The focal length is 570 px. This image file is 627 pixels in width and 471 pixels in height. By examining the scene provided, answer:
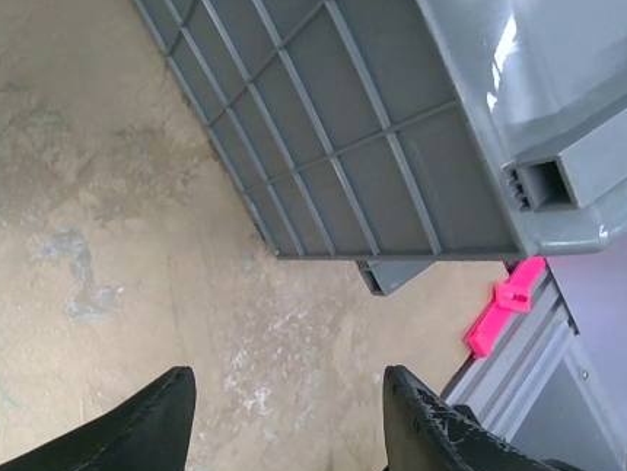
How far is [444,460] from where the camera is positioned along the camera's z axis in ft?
0.271

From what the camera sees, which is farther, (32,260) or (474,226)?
(32,260)

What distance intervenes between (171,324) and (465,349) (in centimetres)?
29.3

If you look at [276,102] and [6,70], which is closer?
[276,102]

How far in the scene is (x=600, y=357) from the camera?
0.631 meters

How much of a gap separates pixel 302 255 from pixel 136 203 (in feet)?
0.369

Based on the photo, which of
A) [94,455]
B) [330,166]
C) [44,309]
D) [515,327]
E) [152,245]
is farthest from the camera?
[515,327]

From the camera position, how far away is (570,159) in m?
0.179

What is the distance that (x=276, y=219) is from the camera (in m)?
0.376

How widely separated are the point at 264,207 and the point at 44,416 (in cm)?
18.3

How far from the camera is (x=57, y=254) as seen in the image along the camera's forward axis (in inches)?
13.20

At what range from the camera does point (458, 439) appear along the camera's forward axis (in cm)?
9.2

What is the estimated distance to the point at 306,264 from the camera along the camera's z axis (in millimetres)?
439

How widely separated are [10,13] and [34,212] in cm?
11.9

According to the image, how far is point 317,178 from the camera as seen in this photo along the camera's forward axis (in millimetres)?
297

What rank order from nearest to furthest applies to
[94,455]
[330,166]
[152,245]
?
[94,455] < [330,166] < [152,245]

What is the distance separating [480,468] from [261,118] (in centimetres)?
26.1

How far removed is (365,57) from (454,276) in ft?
1.165

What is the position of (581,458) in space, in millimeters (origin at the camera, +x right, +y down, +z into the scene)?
(296, 246, 601)

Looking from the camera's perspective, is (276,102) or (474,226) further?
(276,102)

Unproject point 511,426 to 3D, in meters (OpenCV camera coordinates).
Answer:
(0.194, 0.187, 0.539)

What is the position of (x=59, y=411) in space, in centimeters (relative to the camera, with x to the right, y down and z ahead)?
(-14.6, 10.1, 31.9)

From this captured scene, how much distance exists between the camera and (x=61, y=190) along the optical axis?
0.343 m
